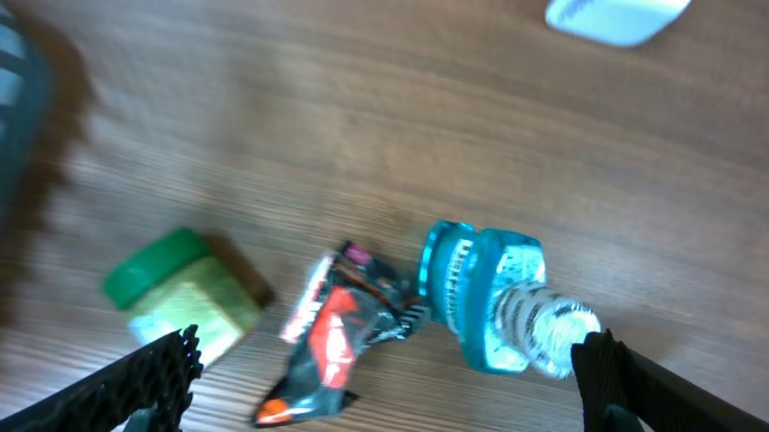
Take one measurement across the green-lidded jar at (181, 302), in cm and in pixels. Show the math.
Actual span ≈ 8.0 cm
Opposite edges: (140, 252), (223, 352)
Span in the image = √((223 - 140)² + (352 - 252)²) = 130 px
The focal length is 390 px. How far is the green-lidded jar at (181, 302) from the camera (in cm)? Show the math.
Distance = focal length · actual span / span in the image = 390 · 8.0 / 130 = 24.0 cm
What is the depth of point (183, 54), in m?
0.295
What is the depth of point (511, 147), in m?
0.326
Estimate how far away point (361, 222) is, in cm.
31.4
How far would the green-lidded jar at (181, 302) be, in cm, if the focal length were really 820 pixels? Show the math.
Distance = focal length · actual span / span in the image = 820 · 8.0 / 130 = 50.5 cm
